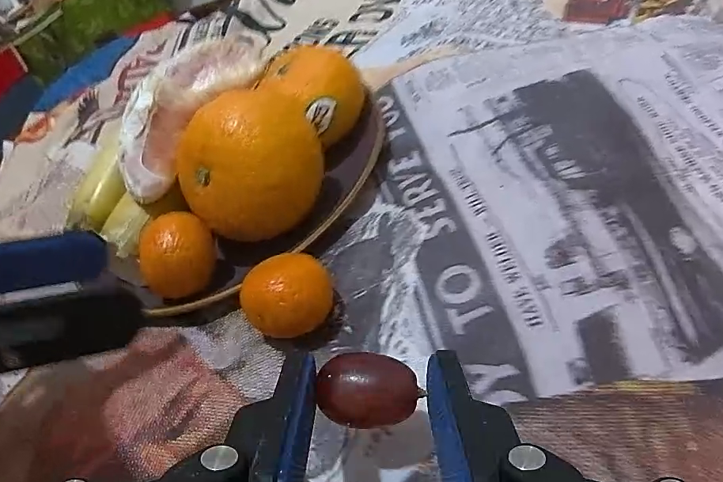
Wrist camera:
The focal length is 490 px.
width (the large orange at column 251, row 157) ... 2.4 in
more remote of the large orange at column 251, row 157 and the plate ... the plate
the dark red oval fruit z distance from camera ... 4.7 in
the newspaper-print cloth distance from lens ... 7.5 in
